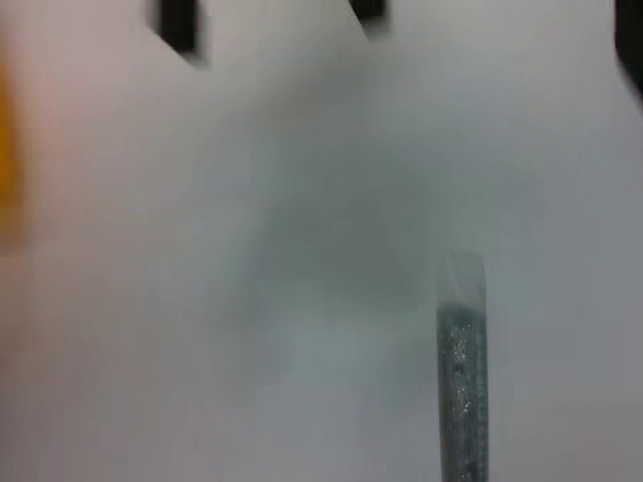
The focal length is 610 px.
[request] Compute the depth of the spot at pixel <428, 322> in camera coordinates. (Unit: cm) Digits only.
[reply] 29
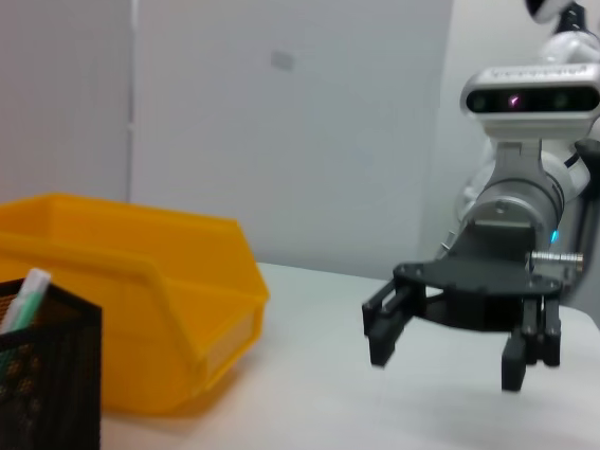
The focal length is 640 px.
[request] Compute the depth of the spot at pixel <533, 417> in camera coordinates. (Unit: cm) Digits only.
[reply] 50
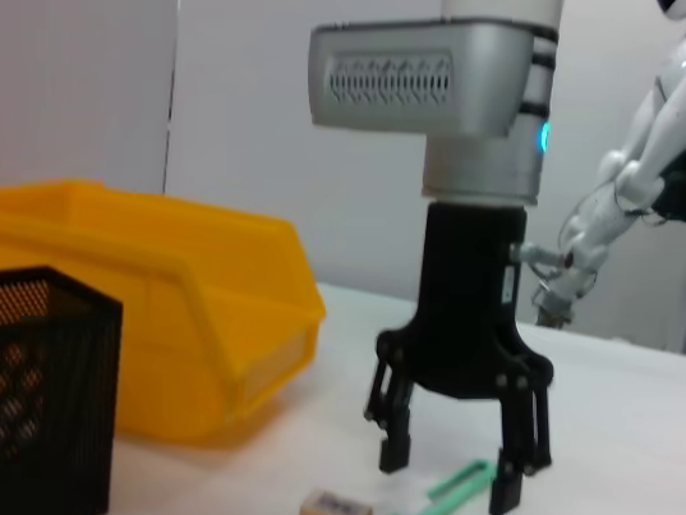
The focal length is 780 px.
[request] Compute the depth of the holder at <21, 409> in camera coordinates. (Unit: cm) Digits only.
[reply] 33
